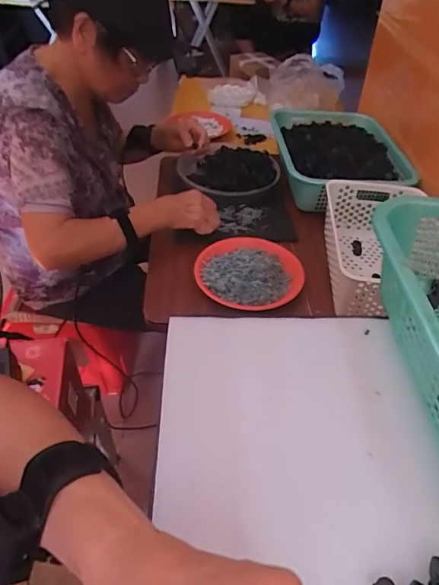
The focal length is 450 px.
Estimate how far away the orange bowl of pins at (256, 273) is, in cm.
81.4
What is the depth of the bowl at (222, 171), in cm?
104.9
